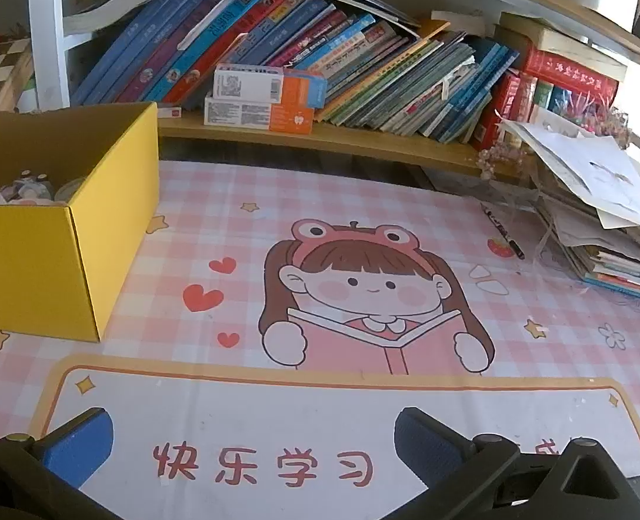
Camera-to-tabletop at x=206, y=197 range?
Answer:
~48 cm
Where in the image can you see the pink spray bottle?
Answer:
pink spray bottle not visible
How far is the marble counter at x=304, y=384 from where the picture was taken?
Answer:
can't see any marble counter
